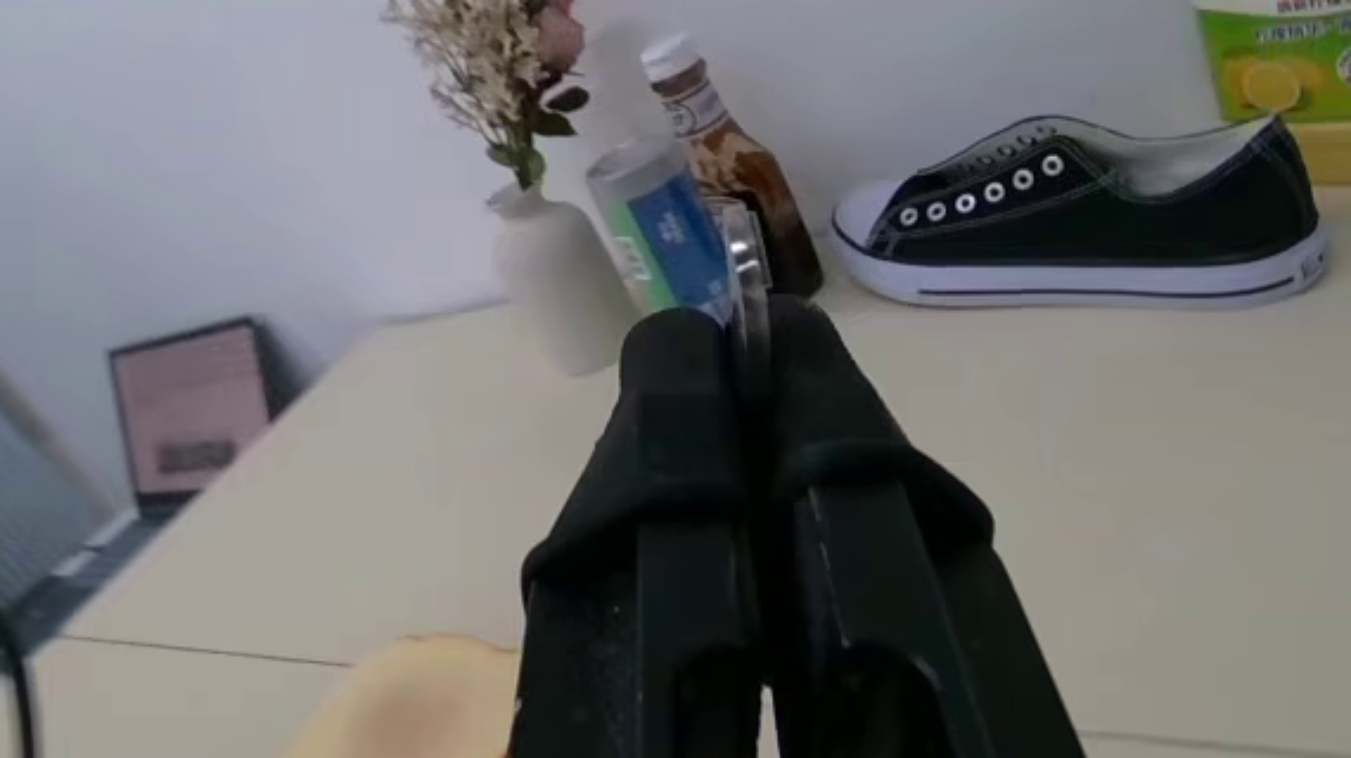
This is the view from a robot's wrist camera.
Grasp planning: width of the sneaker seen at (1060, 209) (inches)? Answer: Maybe 3.7 inches.
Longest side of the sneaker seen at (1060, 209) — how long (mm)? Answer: close to 260 millimetres
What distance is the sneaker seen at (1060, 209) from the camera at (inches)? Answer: Its depth is about 19.2 inches.
